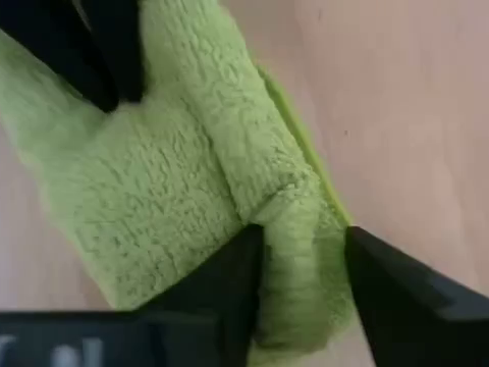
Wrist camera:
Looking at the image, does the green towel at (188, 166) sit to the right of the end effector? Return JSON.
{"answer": false}

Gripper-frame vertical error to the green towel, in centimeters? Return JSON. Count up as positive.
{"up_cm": 2.3}

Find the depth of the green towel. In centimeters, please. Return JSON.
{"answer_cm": 10.9}

